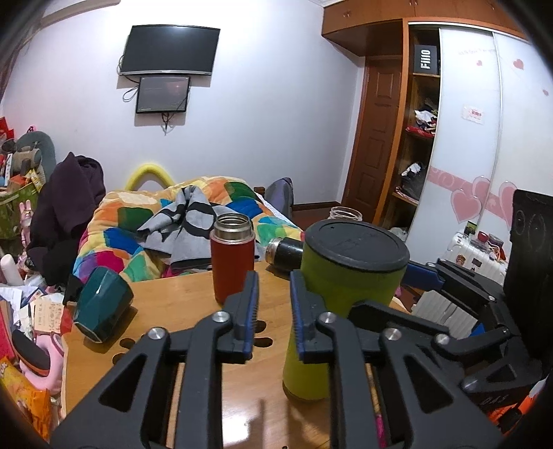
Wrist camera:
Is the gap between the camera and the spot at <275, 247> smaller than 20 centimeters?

nope

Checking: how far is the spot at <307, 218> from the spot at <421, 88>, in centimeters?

180 centimeters

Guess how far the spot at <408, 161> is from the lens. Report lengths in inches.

56 inches

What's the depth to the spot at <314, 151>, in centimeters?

224 centimeters

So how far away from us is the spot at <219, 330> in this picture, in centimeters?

7 centimeters

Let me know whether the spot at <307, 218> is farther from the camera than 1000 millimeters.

yep

